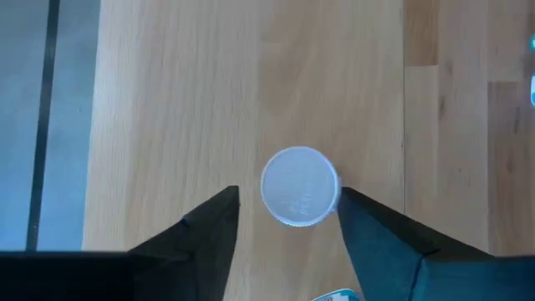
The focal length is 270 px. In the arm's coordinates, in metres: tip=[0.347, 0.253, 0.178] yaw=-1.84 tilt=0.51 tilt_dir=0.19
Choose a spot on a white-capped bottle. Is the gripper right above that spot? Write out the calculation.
White-capped bottle: pixel (300, 186)
Spot straight below the gripper: (294, 200)
Offset right in the picture: about 0.005 m
Offset up in the picture: about 0.005 m
Picture right, in the arm's axes = (cos(yaw), sin(yaw)) = (cos(-1.84), sin(-1.84)) = (-0.266, -0.964)
Picture up, in the arm's axes = (-sin(yaw), cos(yaw)) = (0.964, -0.266)
Move = offset right * picture right + offset up * picture up = 0.005 * (-0.266, -0.964) + 0.005 * (0.964, -0.266) = (0.003, -0.006) m
Target = tip + move = (0.347, 0.253) + (0.003, -0.006) = (0.350, 0.247) m
Length of the move = sqrt(0.003^2 + (-0.006)^2) = 0.007 m
Lined up (within 0.02 m)? 0.007 < 0.02, so yes
